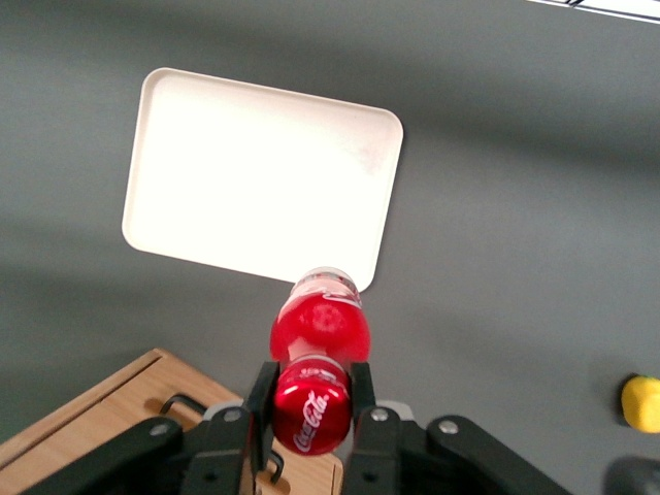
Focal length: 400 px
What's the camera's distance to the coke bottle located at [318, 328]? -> 176mm
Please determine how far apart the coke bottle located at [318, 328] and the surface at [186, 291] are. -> 475mm
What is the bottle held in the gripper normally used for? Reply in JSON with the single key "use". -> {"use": "holding a drink"}
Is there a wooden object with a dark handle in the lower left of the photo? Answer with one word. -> Yes
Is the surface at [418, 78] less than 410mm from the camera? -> no
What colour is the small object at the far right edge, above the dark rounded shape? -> Bright yellow
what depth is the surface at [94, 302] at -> 604mm
